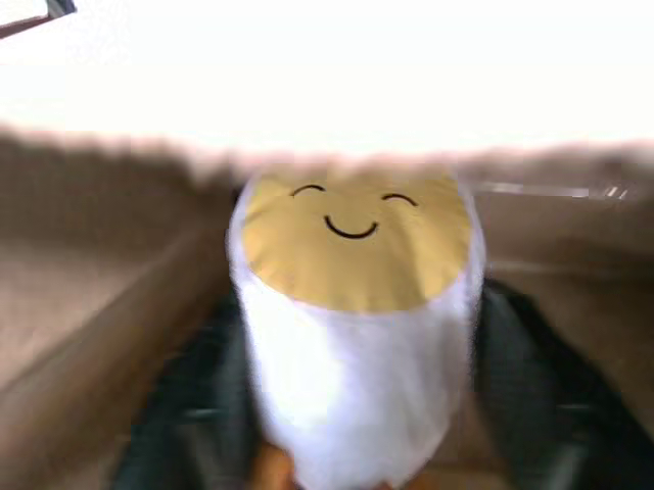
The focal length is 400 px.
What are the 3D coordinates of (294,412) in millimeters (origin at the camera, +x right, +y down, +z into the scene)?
(-5, 31, 74)

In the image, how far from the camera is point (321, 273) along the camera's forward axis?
72 millimetres

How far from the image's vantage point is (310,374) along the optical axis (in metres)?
0.071

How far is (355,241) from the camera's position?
0.077m

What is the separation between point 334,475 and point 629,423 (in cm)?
5.1

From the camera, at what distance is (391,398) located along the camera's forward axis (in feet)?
0.239

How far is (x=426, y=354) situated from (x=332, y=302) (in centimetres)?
2.1

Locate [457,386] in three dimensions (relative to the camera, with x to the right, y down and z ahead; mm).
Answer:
(28, 29, 82)

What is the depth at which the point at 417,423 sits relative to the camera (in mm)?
77

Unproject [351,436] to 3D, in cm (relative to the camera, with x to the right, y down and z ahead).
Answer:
(0.5, 3.5, 7.4)

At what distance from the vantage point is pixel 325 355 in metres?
0.070

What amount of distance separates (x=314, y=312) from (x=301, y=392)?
0.016 m

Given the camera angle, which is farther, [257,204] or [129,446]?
[257,204]

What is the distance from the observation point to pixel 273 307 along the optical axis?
0.232 feet

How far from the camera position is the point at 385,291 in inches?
2.77

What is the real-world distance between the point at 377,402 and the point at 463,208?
0.143 feet

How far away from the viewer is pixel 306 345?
0.070 metres

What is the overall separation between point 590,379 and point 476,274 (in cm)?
2.6

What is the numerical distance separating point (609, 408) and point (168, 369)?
2.79 inches
